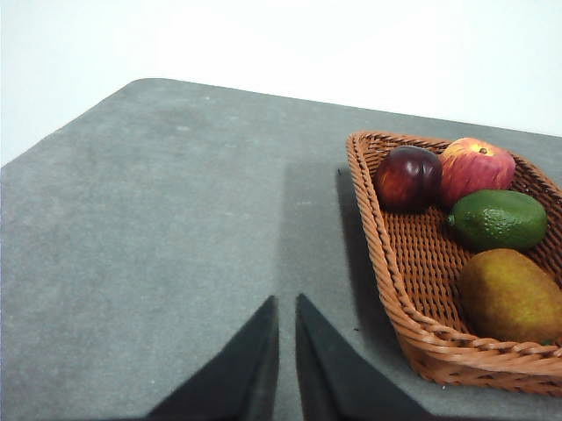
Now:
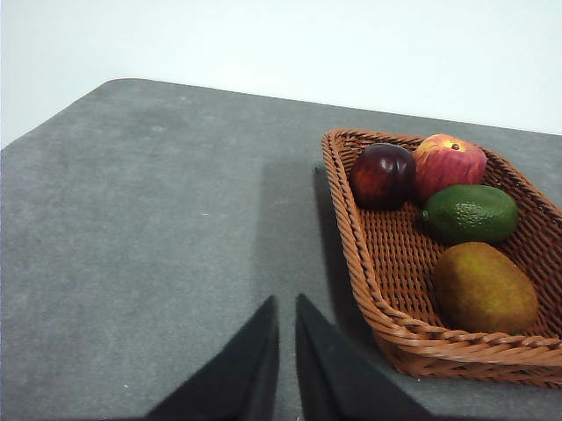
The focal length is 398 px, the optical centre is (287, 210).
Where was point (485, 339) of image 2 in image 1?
[515, 349]
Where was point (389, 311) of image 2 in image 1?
[417, 317]
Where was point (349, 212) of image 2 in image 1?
[374, 215]
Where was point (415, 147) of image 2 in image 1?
[441, 151]
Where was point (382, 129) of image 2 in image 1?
[406, 131]
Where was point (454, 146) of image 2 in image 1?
[482, 151]
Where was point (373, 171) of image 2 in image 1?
[398, 174]
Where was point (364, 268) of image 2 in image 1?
[391, 273]
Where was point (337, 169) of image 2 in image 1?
[362, 172]
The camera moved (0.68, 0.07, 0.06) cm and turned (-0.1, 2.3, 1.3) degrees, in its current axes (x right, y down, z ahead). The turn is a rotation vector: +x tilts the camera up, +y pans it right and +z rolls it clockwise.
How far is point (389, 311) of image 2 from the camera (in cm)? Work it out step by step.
Match in image 1: (417, 317)
Lens distortion: small
With the camera's turn undone = (417, 317) rotated by (0.1, -2.3, -1.3) degrees = (402, 312)
Parallax in x = 402 - 389 = 13 px
Pixels from centre = 402 - 287 = 115 px
Depth = (focal length × move right - pixels from centre × move ahead) / parallax = (398 × 0.68 - 115 × 0.06) / 13 = (270.64 - 6.9) / 13 = 263.74 / 13 = 20.3 cm
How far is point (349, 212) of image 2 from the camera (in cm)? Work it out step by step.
Match in image 1: (374, 215)
Lens distortion: small
With the camera's turn undone = (374, 215) rotated by (0.1, -2.3, -1.3) degrees = (357, 212)
Parallax in x = 357 - 349 = 8 px, too small to triangulate
Depth by eye ≈ 29.0 cm
